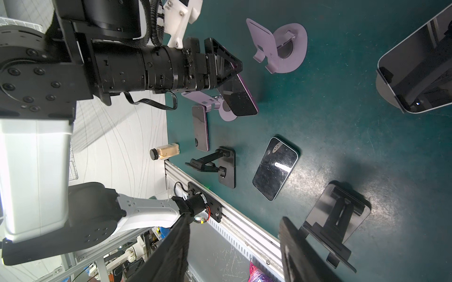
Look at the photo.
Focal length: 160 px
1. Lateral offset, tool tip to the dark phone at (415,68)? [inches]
Approximately 7.8 in right.
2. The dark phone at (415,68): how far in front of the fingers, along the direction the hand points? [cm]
Close to 12.3 cm.
